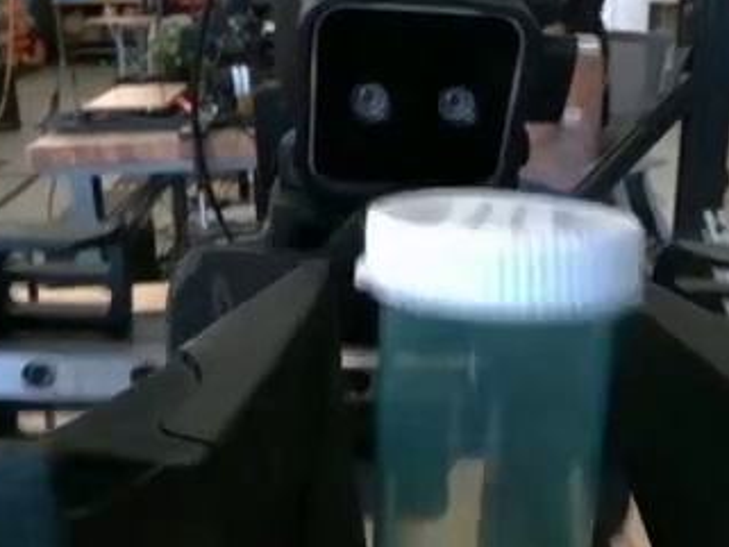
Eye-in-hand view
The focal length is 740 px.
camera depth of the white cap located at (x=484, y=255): 8 cm.
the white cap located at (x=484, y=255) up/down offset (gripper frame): Up by 2 cm.
